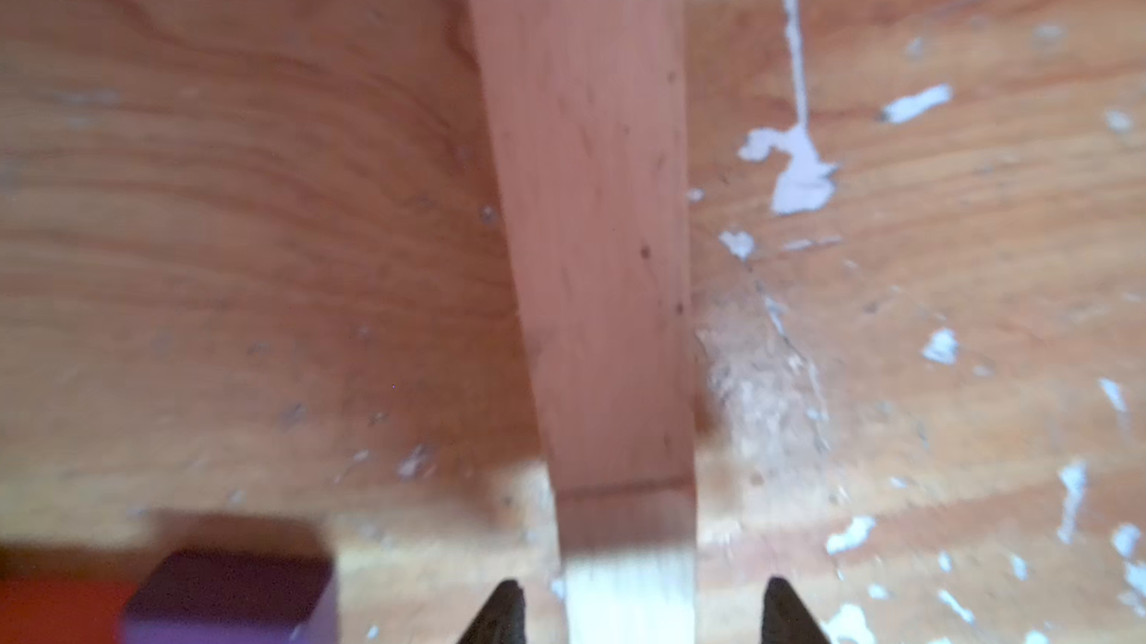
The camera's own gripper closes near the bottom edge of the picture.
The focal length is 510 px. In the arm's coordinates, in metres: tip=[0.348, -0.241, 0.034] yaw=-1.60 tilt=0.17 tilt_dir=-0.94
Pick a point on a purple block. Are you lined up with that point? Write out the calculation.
Purple block: at (228, 627)
Where the gripper would land: (642, 603)
Error right in the picture ≈ -0.072 m
Error up in the picture ≈ 0.003 m
Picture right, in the arm's axes = (cos(yaw), sin(yaw)) = (cos(-1.60), sin(-1.60)) = (-0.029, -1.000)
Picture up, in the arm's axes = (-sin(yaw), cos(yaw)) = (1.000, -0.029)
Move = error right * picture right + error up * picture up = -0.072 * (-0.029, -1.000) + 0.003 * (1.000, -0.029) = (0.005, 0.072) m
Target = tip + move = (0.348, -0.241) + (0.005, 0.072) = (0.353, -0.169) m
Distance to move = sqrt(0.005^2 + 0.072^2) = 0.072 m
Lined up (within 0.02 m)? 0.072 >= 0.02, so no
